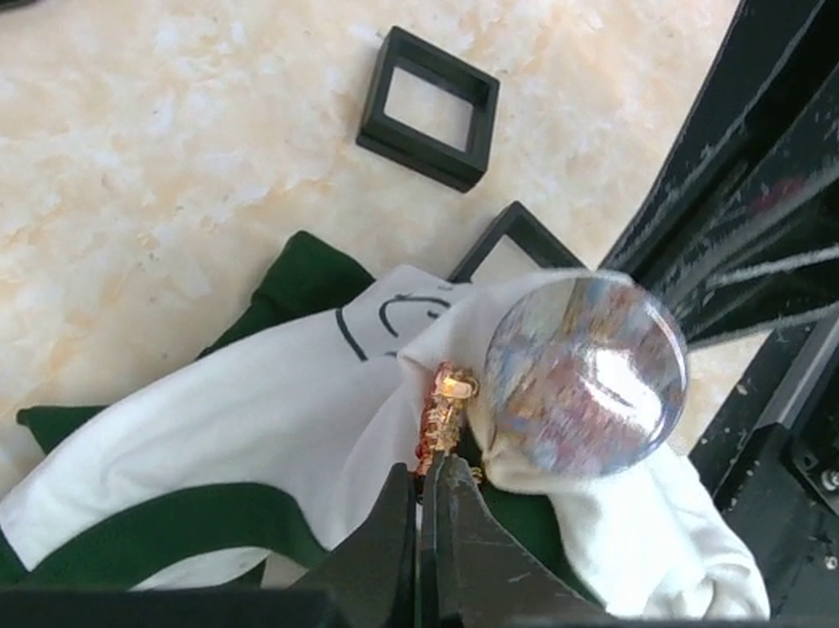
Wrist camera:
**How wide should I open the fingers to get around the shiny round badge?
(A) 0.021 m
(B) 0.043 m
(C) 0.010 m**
(B) 0.043 m

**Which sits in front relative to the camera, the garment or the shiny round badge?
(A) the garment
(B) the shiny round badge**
(B) the shiny round badge

